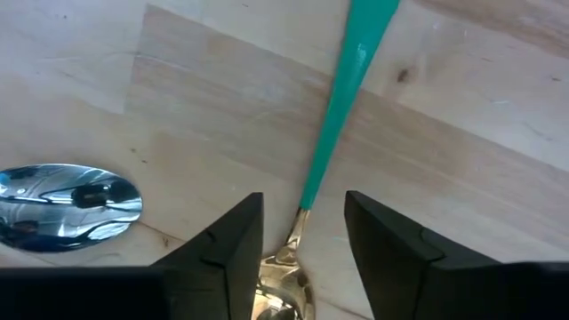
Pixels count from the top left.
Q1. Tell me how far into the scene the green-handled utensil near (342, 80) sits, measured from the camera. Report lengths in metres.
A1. 0.103 m.

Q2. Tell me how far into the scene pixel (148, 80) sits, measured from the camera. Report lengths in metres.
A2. 0.110 m.

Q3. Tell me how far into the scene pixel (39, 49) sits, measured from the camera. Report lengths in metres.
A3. 0.109 m.

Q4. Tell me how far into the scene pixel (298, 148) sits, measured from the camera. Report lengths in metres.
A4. 0.113 m.

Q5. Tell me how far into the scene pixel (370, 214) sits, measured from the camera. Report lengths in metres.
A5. 0.090 m.

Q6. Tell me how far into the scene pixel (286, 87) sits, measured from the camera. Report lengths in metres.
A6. 0.106 m.

